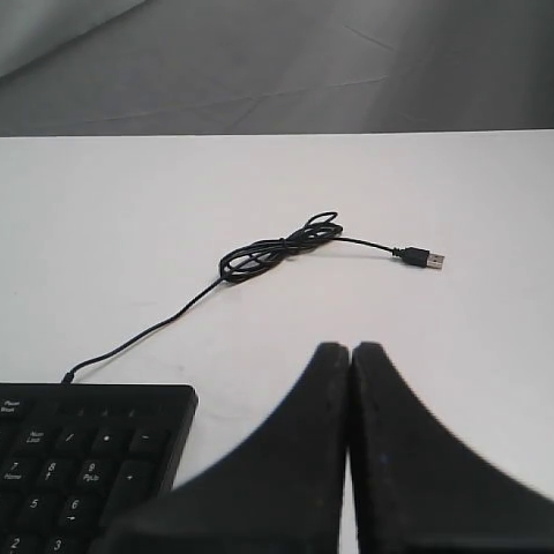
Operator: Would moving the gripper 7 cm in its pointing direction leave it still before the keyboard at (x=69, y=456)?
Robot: yes
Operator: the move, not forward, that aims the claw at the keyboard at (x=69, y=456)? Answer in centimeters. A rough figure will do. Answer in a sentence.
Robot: Pointing the fingers straight at the keyboard at (x=69, y=456) calls for a shift of 13 cm to the left and 11 cm down.
